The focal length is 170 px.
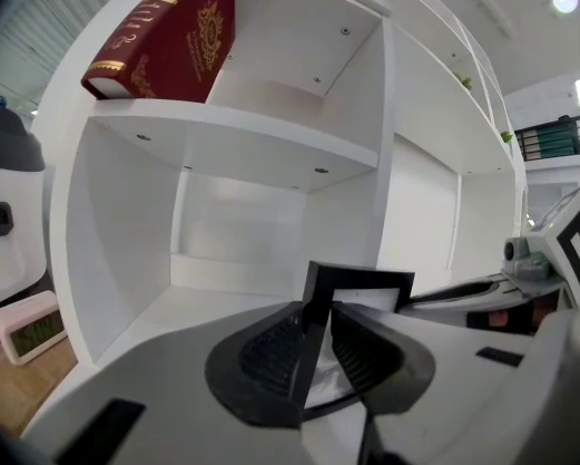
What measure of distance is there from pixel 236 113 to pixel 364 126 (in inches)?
5.14

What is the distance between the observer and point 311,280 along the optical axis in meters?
0.118

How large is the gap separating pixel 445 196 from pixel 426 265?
0.979ft

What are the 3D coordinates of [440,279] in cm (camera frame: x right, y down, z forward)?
(58.2, 19.7, 49.8)

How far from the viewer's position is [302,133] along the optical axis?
109 millimetres

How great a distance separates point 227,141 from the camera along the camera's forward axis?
126 mm

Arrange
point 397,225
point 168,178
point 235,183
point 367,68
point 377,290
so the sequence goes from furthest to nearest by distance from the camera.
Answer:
point 397,225 → point 235,183 → point 168,178 → point 367,68 → point 377,290

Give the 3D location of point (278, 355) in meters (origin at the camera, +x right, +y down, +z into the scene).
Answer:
(-0.008, 0.069, 0.084)

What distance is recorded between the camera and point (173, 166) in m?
0.250

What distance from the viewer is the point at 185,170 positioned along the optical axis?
272mm

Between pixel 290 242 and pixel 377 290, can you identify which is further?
pixel 290 242

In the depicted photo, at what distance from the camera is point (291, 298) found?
0.352 metres

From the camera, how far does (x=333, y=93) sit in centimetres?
26.5

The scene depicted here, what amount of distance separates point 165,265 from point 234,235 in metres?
0.167

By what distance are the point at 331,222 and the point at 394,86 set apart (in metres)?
0.173

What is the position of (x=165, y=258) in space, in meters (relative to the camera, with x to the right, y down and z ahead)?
(-0.233, 0.049, 0.283)

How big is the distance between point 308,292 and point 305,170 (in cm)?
12.4

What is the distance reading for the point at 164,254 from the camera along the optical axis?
27.7cm

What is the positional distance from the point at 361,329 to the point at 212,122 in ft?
0.509

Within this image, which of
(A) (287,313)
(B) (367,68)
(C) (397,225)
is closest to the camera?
(A) (287,313)

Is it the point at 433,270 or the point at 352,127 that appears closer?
the point at 352,127

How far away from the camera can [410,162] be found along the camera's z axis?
455mm
